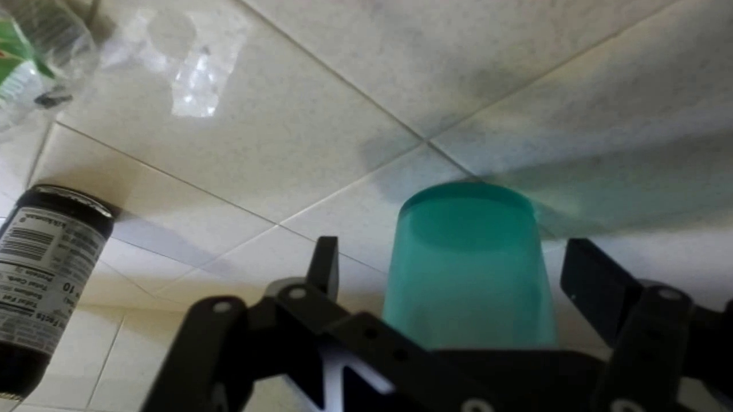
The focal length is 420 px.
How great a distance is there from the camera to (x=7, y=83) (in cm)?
13.3

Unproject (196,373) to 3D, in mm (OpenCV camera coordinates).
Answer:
(-35, 34, 85)

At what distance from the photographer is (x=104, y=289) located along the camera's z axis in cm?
37.4

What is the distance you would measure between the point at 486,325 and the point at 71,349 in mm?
435

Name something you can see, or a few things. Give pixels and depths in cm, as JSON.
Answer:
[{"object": "teal cup", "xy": [469, 269], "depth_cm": 14.8}]

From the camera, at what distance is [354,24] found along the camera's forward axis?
0.119m

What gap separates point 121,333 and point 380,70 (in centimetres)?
40.5

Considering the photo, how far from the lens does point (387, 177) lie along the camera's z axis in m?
0.181

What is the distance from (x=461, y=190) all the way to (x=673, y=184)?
0.082 m

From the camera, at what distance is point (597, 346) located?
371 mm

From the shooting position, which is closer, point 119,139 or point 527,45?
point 527,45

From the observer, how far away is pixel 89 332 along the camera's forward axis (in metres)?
0.412

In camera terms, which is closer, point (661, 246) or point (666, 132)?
point (666, 132)

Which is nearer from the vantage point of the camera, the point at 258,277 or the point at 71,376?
the point at 258,277

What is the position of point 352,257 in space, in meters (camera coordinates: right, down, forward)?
(-0.011, 0.031, 0.258)

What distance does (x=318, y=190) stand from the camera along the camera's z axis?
0.195 m

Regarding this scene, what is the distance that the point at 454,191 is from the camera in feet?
0.574

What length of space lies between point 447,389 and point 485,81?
95 mm
